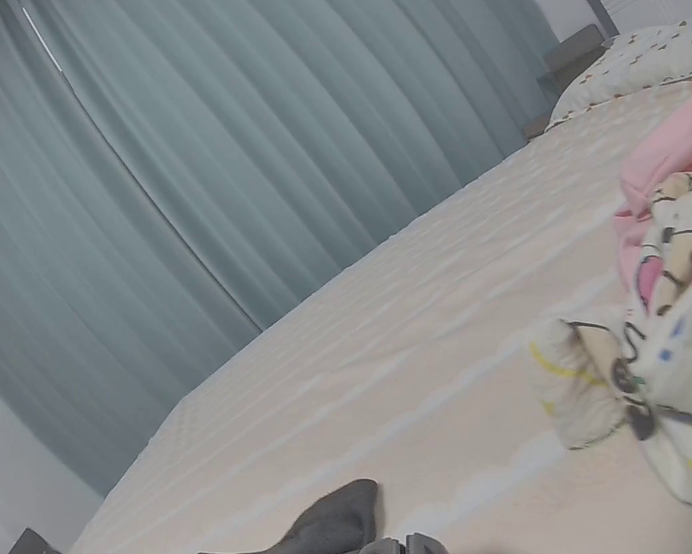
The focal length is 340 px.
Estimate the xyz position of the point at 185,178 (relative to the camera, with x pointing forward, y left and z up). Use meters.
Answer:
(1.337, 0.629, 0.400)

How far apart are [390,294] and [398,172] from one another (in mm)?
955

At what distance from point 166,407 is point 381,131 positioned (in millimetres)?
1573

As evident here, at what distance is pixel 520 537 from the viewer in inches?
3.23

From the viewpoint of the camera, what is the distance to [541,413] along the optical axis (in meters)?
0.12

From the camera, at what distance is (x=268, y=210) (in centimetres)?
134.3

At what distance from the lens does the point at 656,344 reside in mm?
61

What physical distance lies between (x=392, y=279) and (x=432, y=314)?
0.761 ft

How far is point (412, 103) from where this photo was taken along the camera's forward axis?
4.137 feet

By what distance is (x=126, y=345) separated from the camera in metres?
1.51

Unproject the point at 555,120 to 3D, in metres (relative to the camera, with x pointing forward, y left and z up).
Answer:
(0.921, -0.604, 0.503)

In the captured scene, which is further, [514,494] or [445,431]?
[445,431]

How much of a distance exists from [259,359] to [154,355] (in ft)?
3.53

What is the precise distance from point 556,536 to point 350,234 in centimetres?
129.1

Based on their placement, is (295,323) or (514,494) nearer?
(514,494)

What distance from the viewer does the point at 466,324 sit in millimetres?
241

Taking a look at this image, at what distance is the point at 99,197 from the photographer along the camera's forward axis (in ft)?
4.49

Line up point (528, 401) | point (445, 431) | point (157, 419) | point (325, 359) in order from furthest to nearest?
point (157, 419) > point (325, 359) > point (445, 431) > point (528, 401)

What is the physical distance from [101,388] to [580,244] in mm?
2057

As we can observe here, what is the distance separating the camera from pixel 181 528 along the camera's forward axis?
25.1cm

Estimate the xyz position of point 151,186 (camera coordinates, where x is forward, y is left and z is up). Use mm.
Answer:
(1345, 780, 390)

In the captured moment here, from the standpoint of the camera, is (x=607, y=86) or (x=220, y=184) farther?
(x=220, y=184)

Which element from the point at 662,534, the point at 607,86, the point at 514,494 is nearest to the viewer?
the point at 662,534
